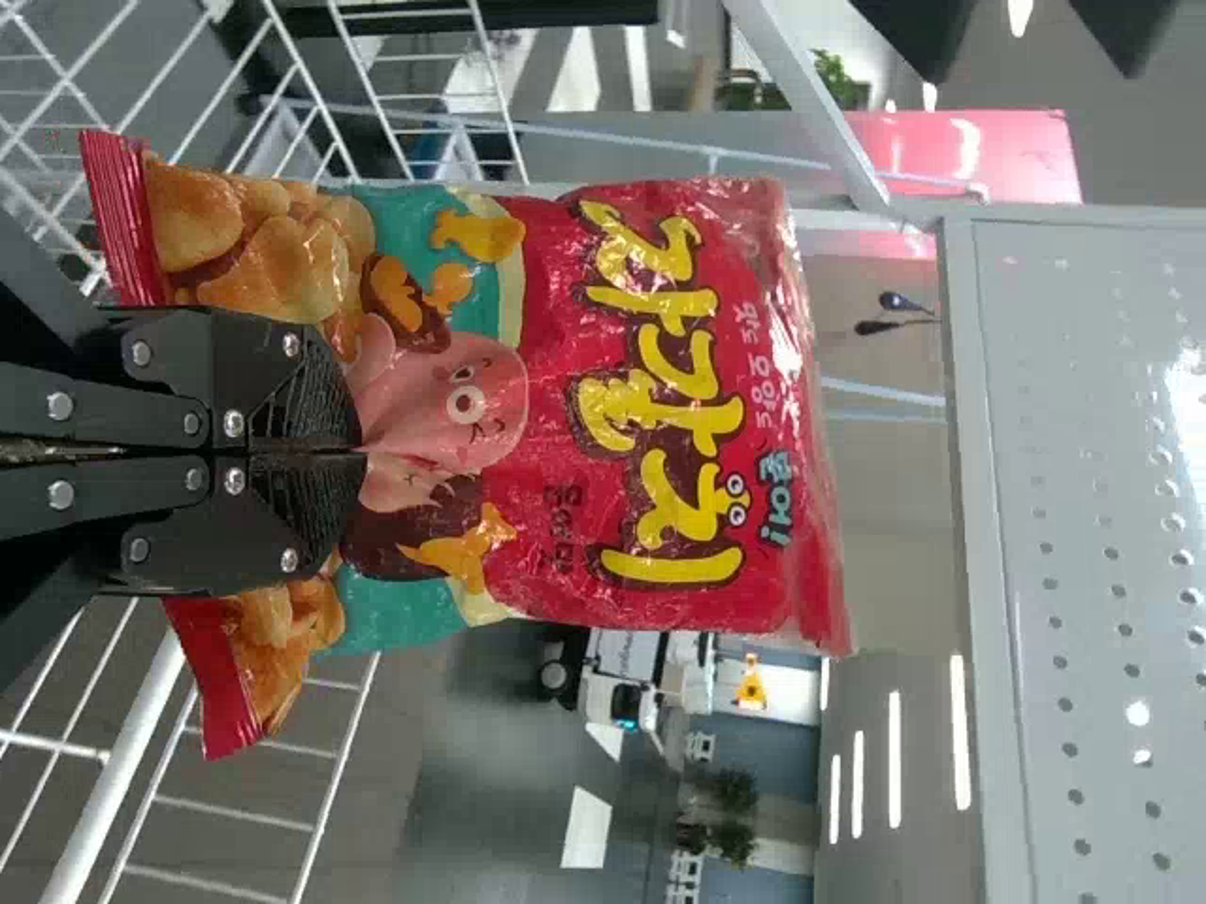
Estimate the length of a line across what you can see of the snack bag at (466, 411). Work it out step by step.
Real size ≈ 12.1 cm
Edges: (466, 624), (468, 193)
Size in pixels = sqrt((468 - 466)^2 + (624 - 193)^2) = 431 px
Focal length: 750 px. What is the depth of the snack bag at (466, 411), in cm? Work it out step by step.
Depth = focal length * real size / size in pixels = 750 * 12.1 / 431 = 21.1 cm
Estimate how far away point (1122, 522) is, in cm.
31.0
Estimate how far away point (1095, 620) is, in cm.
29.2
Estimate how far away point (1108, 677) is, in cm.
28.1
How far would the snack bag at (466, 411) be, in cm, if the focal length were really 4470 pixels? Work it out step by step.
Depth = focal length * real size / size in pixels = 4470 * 12.1 / 431 = 125.5 cm
